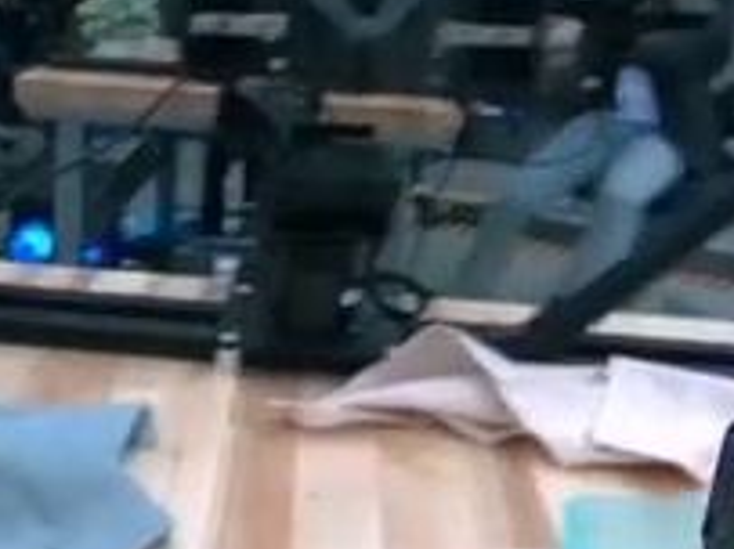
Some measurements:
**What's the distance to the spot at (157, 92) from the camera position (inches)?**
82.4

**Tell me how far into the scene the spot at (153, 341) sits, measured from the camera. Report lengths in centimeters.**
78.6

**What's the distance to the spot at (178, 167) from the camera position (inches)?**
128.0

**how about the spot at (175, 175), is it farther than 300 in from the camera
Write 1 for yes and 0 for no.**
0

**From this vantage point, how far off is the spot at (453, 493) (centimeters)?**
63.8

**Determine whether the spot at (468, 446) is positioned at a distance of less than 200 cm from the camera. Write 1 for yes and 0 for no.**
1

